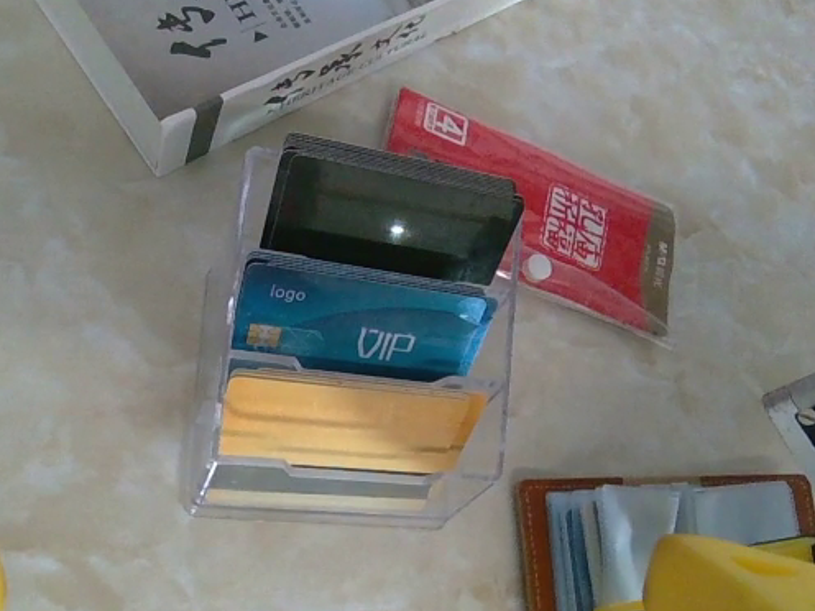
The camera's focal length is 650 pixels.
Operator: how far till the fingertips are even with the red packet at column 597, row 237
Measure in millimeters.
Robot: Approximately 235 millimeters.
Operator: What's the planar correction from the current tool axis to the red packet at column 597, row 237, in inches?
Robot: 5.3 inches right; 1.0 inches down.
